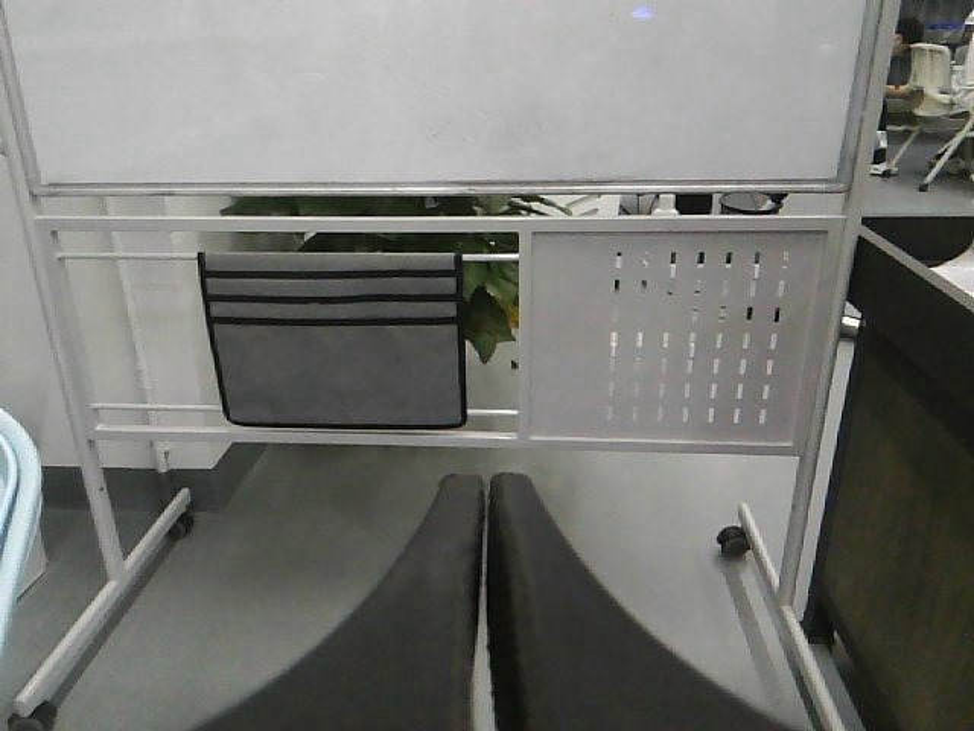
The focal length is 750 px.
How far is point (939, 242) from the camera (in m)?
1.169
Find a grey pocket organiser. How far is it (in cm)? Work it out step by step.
Position in the image: (329, 341)
Endpoints: (210, 340), (463, 340)
Span in pixels = 463 - 210 = 253 px
True span ~ 39.9 cm
Distance from the camera = focal length * true span / span in pixels = 750 * 39.9 / 253 = 118.3 cm
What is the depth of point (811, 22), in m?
0.956
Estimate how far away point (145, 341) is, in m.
1.601
